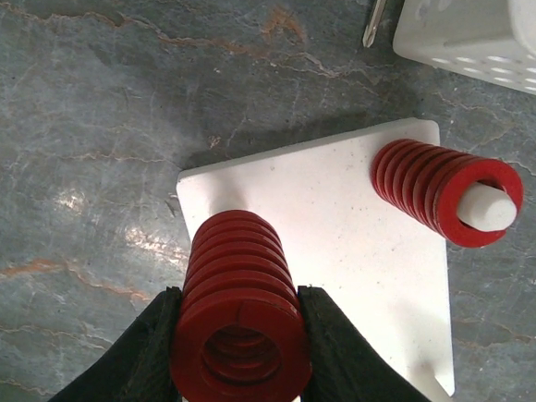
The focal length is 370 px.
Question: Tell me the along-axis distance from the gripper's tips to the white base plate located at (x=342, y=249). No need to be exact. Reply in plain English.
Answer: In the pointing direction, the distance still to close between the jaws and the white base plate located at (x=342, y=249) is 8 centimeters.

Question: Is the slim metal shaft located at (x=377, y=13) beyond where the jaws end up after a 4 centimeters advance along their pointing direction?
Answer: yep

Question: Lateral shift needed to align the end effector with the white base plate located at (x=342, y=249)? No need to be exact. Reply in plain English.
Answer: The left/right gap between the gripper fingers and the white base plate located at (x=342, y=249) measures 4 centimeters to the right.

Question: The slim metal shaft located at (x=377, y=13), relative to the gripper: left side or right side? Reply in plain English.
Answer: With the gripper as reference, the slim metal shaft located at (x=377, y=13) sits to the right.

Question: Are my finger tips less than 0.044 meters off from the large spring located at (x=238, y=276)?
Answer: yep

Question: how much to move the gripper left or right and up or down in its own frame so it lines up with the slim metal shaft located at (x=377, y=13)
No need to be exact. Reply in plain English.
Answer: In the gripper frame, pointing the fingers straight at the slim metal shaft located at (x=377, y=13) calls for a shift of 5 centimeters to the right and 8 centimeters up.

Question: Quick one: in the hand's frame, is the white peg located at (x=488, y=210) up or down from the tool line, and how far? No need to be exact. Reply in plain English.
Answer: The TCP, moving up or down in the gripper frame to center on the white peg located at (x=488, y=210), needs to go 2 centimeters up.

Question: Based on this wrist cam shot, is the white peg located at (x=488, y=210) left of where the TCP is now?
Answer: nope

